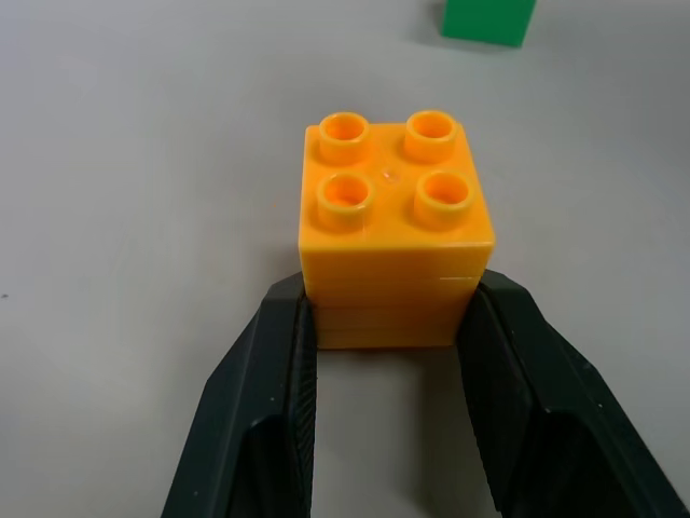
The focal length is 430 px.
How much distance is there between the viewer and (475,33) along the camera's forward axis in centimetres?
16.9

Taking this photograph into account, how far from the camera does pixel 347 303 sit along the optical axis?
0.082m

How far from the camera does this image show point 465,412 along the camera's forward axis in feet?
0.282

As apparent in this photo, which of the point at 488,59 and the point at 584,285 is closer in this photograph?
the point at 584,285

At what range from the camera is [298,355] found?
0.222 ft

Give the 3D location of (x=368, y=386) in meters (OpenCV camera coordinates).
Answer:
(0.005, 0.027, 0.090)

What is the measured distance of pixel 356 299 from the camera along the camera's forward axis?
81 millimetres

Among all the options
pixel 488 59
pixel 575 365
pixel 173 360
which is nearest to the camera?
pixel 575 365

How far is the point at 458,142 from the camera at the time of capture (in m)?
0.086

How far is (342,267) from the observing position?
0.073 metres

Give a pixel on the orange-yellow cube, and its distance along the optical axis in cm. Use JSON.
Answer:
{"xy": [394, 231], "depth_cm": 7.1}

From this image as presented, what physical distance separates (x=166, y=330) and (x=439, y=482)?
0.069 meters

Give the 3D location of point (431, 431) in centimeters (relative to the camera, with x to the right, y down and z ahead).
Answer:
(1.7, 3.4, 8.5)

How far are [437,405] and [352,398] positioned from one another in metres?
0.018

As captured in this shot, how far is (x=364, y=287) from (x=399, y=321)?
0.015 metres

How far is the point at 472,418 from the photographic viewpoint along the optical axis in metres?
0.086

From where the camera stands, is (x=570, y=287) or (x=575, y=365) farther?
(x=570, y=287)

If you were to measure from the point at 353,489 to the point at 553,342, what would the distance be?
0.045 m
